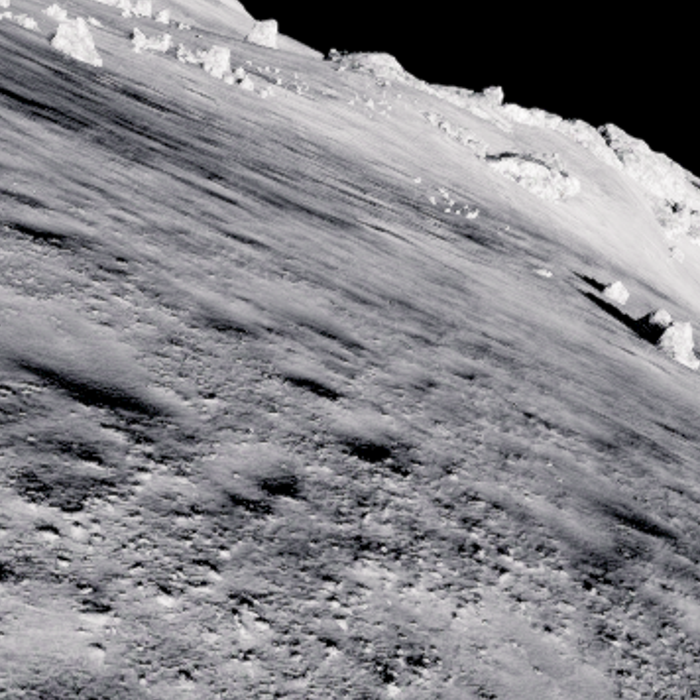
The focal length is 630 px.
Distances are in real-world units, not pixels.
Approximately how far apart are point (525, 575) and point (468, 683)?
155cm

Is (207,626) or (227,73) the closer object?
(207,626)

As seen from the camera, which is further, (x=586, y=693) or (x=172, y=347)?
(x=172, y=347)

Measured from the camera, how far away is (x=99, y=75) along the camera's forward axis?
21.7 meters

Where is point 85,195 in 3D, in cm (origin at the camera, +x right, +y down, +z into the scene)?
(-358, -204, 846)

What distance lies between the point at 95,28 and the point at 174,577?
124 ft

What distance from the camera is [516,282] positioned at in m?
23.0

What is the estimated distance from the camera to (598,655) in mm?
4221

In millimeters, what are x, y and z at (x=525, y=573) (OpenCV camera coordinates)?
(1309, 1702, 4765)

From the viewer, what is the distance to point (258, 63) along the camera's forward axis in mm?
49645

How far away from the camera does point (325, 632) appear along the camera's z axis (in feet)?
10.3

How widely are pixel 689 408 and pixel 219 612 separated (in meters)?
16.3

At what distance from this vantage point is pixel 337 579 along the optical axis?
11.8ft

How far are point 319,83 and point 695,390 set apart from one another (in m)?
41.7

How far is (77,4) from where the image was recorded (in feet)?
131

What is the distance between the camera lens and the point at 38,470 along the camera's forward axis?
3.17 m

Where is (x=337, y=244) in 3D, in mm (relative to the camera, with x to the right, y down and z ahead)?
(-361, -2160, 14095)

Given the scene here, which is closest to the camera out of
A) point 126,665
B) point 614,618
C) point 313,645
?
point 126,665

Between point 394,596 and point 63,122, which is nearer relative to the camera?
point 394,596

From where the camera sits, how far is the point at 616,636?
15.0ft

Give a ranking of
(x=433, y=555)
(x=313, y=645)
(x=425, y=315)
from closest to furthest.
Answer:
1. (x=313, y=645)
2. (x=433, y=555)
3. (x=425, y=315)

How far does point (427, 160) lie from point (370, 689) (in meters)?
48.4

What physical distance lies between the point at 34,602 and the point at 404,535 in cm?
264
